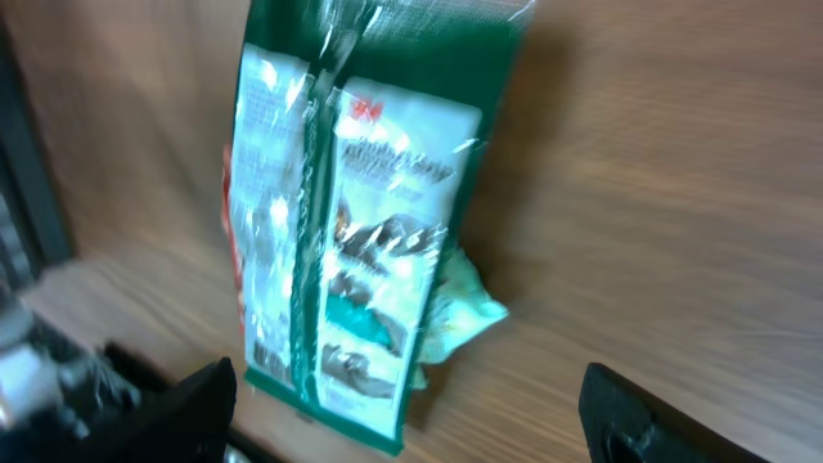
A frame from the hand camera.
tool tip to the package at pixel (373, 76), in tool frame
[centimeters]
=> left by 1.5 centimetres, up by 5.7 centimetres, forward by 11.5 centimetres
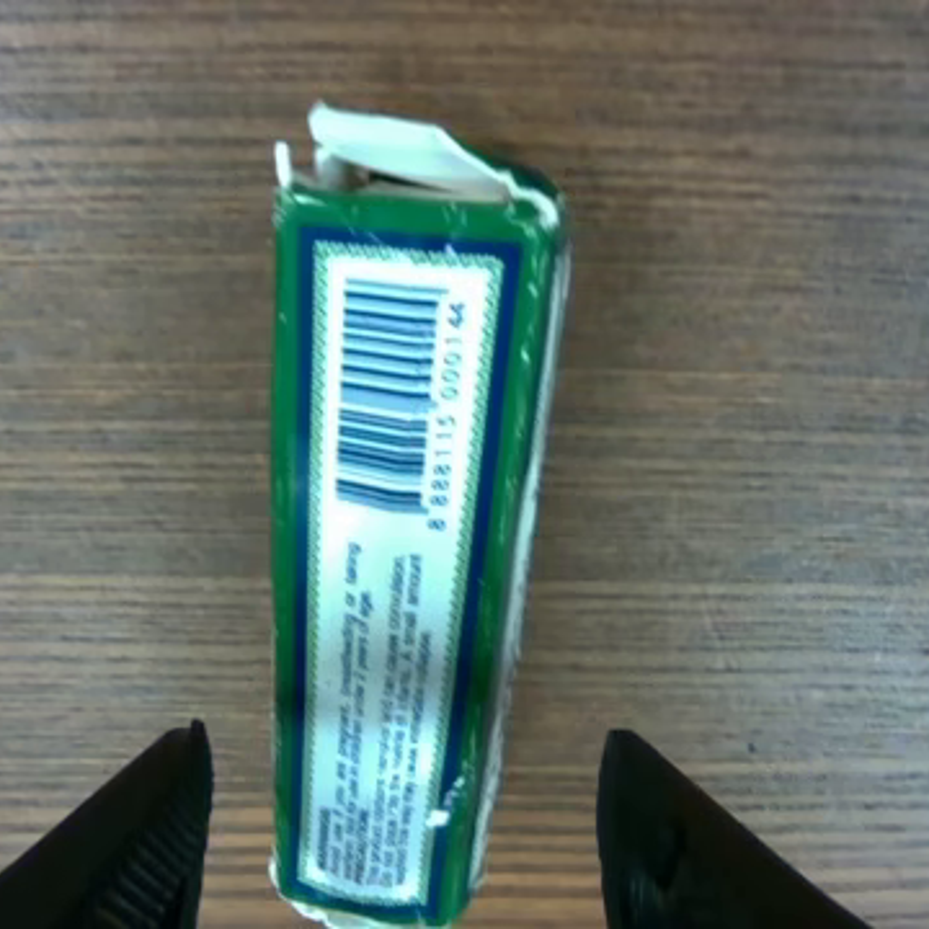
tool tip to the teal packet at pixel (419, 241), in tool frame
[centimeters]
=> right by 0.2 centimetres, up by 5.8 centimetres, forward by 0.6 centimetres
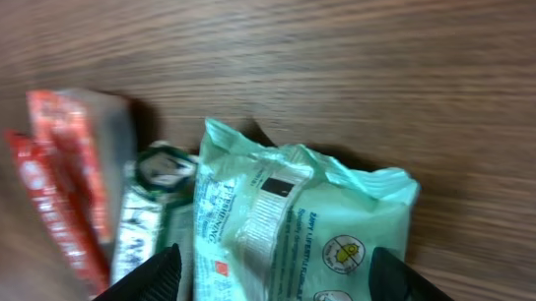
tool tip to the crinkled teal plastic packet, in tool frame
[centimeters]
=> right by 0.7 centimetres, up by 1.2 centimetres, forward by 0.7 centimetres
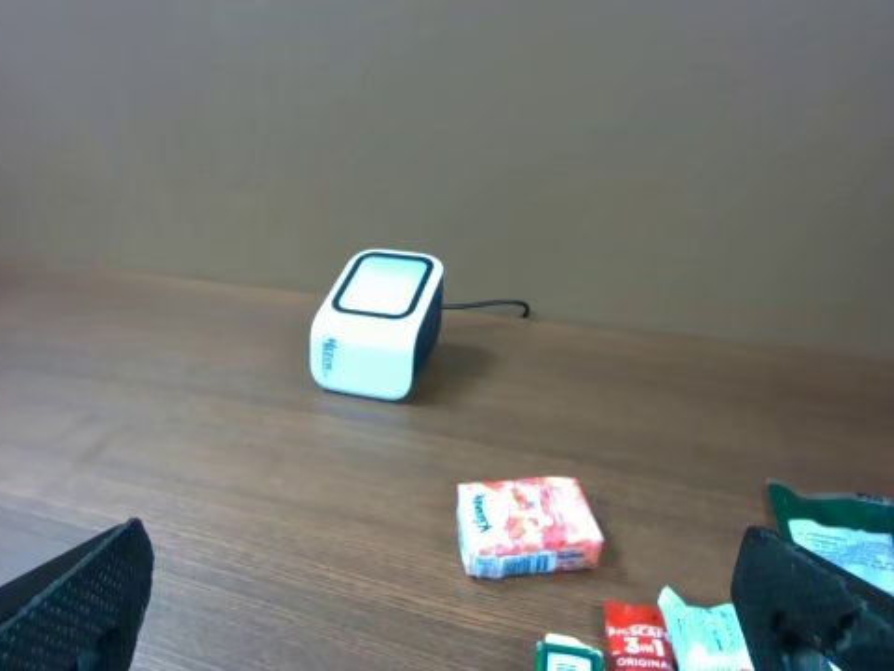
tool tip to the red sachet, in tool frame
[centimeters]
=> right by 9.3 centimetres, down by 18.0 centimetres, forward by 13.3 centimetres
